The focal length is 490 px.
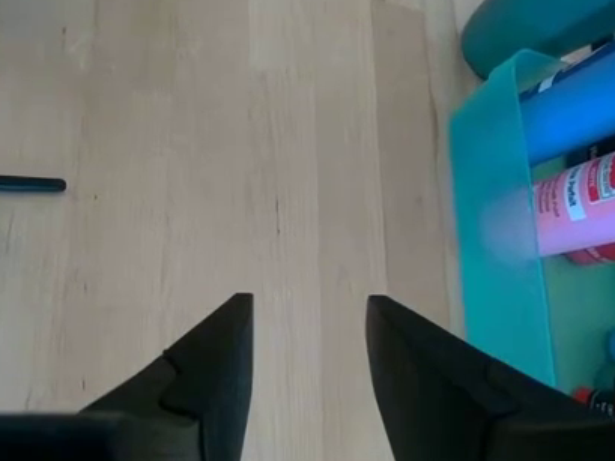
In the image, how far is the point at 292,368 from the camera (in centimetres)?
27.2

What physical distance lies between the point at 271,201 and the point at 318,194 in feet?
0.11

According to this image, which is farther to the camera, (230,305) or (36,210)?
(36,210)

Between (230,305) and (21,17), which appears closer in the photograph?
(230,305)

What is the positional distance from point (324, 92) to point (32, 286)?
0.21 meters

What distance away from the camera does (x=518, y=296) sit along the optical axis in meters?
0.29

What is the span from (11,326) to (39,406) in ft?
0.13

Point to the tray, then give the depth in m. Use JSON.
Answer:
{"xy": [513, 251], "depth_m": 0.297}

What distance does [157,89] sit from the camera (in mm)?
274

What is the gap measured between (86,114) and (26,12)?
0.06 meters

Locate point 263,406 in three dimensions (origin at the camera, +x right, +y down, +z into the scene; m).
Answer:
(-0.024, 0.094, 0.260)

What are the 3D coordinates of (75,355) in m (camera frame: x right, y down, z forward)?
(-0.111, 0.060, 0.225)

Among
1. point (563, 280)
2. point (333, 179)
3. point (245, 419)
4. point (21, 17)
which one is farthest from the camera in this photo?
point (563, 280)

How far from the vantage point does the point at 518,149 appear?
0.30 metres

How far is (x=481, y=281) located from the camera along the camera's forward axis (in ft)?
1.05

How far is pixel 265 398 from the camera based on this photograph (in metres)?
0.26

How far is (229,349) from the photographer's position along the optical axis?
7.5cm

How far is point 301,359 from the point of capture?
0.904 ft
